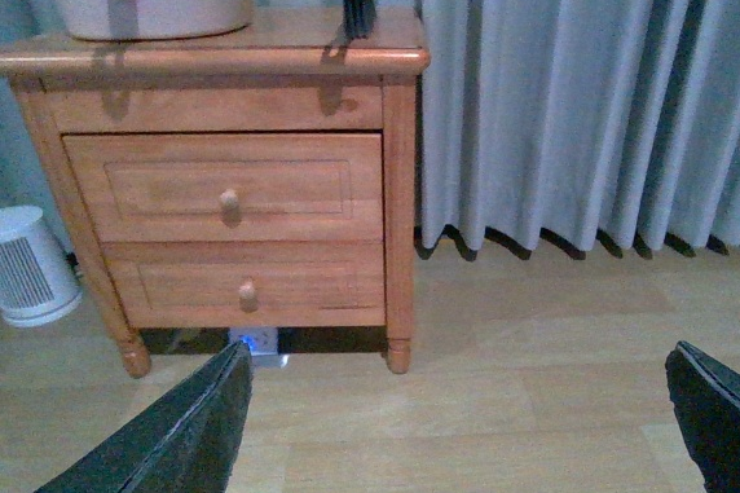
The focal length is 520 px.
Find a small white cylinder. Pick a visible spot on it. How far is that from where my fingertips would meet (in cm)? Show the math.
Where the fingertips would meet: pixel (454, 360), depth ~ 10.0 cm
Small white cylinder: pixel (39, 284), depth ~ 92.0 cm
Forward = object depth - fingertip depth = 92.0 - 10.0 = 82.0 cm
Right of the fingertips ~ -68.4 cm
Down from the fingertips ~ 4.8 cm
Total distance = sqrt(forward**2 + right**2 + down**2) = sqrt(82.0**2 + (-68.4)**2 + 4.8**2) = 106.9 cm
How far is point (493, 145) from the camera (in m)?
0.99
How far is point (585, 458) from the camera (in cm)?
72.9
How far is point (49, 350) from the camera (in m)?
0.89
